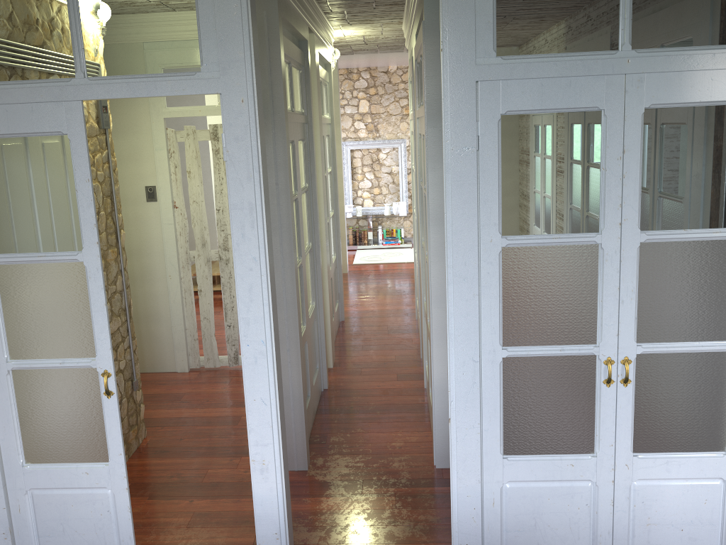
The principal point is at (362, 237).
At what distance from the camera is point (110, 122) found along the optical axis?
397cm

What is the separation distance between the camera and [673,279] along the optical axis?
91.8 inches

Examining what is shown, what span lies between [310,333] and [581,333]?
2379mm

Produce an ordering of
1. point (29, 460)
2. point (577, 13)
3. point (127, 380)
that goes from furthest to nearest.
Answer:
point (127, 380) → point (29, 460) → point (577, 13)

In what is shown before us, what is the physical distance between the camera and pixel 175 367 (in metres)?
5.50

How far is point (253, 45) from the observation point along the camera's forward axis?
7.42 ft

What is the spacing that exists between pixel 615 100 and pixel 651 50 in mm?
204

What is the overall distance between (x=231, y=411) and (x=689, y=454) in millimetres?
3191

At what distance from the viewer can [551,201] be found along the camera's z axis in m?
2.30

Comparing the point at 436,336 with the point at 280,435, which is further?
the point at 436,336

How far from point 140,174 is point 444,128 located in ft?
12.0

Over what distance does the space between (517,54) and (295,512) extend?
103 inches

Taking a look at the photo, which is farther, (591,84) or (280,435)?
(280,435)

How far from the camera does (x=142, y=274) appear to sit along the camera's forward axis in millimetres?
5359

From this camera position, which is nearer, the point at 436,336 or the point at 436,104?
the point at 436,104

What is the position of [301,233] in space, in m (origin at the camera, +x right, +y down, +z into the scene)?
(-0.41, -0.03, 4.18)

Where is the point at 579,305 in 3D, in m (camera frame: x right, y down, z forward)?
(0.82, 0.26, 2.36)

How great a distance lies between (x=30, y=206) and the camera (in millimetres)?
2394

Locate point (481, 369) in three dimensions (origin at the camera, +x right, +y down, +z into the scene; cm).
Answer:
(46, 51, 243)

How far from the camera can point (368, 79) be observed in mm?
10432

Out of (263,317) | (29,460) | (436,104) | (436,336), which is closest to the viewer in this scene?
(263,317)

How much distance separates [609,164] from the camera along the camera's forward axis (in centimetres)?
225

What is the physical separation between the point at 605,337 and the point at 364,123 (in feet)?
28.1
